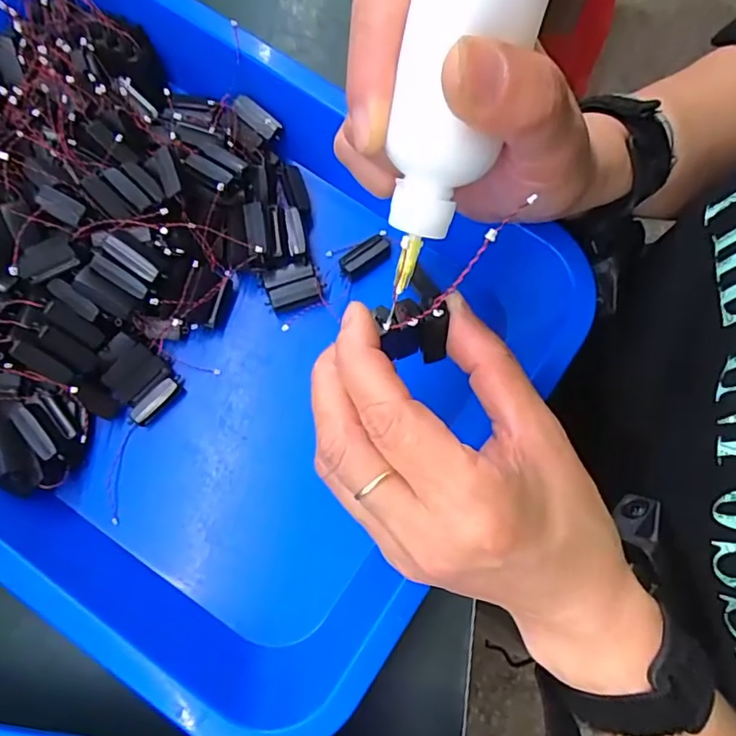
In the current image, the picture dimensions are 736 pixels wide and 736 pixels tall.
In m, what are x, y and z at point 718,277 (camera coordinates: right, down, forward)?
(0.158, -0.041, 0.253)

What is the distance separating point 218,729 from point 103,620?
6.2cm

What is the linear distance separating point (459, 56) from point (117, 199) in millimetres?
197

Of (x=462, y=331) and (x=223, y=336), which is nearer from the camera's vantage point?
(x=462, y=331)

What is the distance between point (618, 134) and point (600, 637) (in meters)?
0.208

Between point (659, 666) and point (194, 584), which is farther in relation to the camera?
point (194, 584)

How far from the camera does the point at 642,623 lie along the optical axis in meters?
0.208

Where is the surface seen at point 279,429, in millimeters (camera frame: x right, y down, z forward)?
(-45, 31, 288)

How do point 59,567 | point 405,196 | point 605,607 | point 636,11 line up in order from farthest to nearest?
point 636,11 > point 59,567 > point 605,607 > point 405,196

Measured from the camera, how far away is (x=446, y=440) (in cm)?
17.5

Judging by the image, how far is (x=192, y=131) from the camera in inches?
11.69

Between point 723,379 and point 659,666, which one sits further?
point 723,379

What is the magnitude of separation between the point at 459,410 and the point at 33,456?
0.192m

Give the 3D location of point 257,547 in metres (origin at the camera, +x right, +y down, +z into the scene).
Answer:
(-0.054, 0.087, 0.272)

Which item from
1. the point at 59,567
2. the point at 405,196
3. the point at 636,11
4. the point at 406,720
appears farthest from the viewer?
the point at 636,11

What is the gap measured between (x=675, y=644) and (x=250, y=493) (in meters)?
0.193

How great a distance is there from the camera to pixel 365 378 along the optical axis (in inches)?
7.13

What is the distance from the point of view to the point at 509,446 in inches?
7.68

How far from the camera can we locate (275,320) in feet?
0.981

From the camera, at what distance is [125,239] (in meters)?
0.257

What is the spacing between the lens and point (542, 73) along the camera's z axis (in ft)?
0.483

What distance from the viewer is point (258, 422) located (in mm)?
289

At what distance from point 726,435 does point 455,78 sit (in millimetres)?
191
